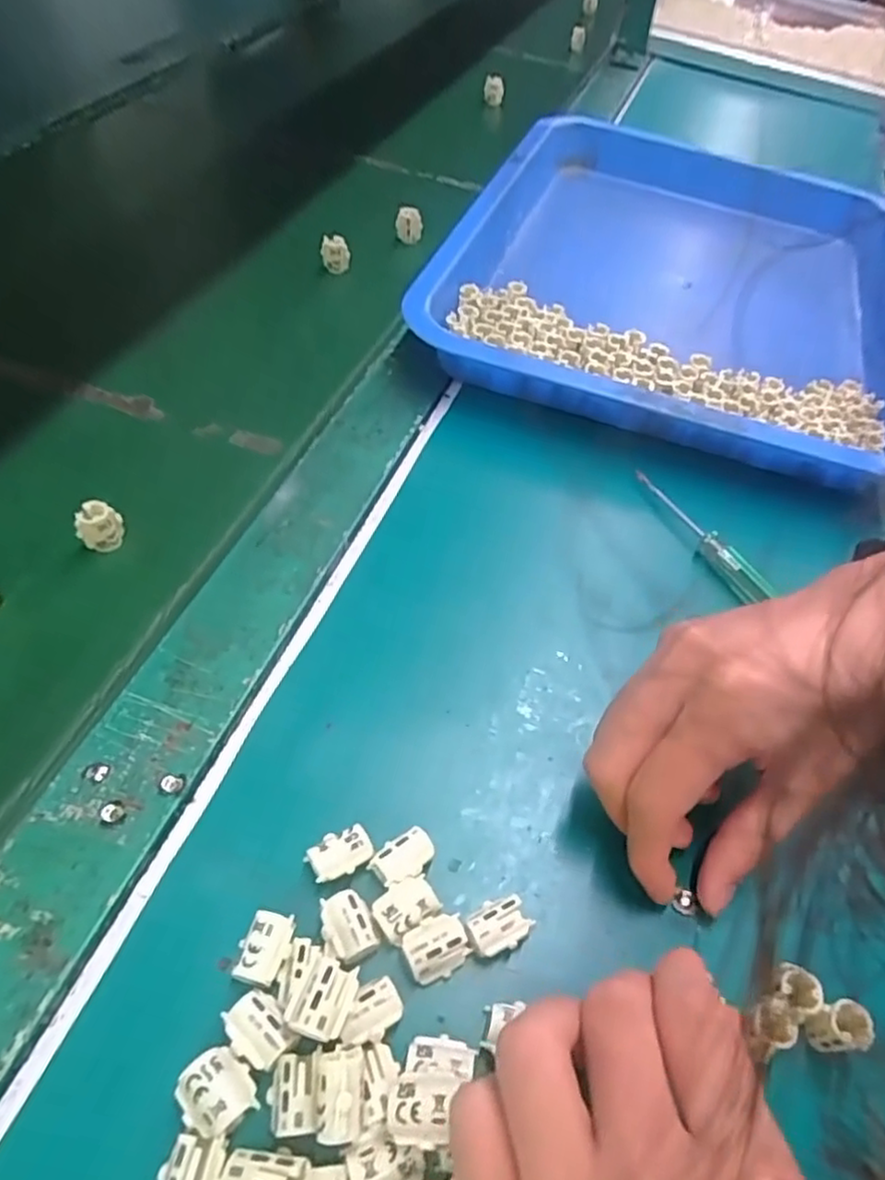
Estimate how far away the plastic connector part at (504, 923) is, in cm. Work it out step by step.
Opposite edges: (475, 954), (533, 921)
True size ≈ 2.4 cm
Size in pixels = √((533 − 475)² + (954 − 921)²) = 67 px
Focal length ≈ 680 px
Distance = focal length × true size / size in pixels = 680 × 2.4 / 67 = 24.4 cm
